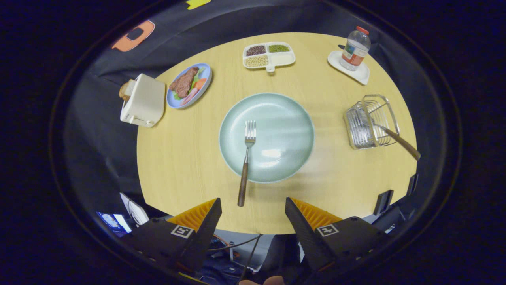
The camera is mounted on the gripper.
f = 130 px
What's the depth to the round pale-wood bench at (185, 158)? Round it. Write numbers in words. -> thirteen inches
width of the round pale-green ceramic plate? Round it. Write numbers in words. -> eight inches
Locate a wooden-handled steel fork with one point. -> (245, 162)
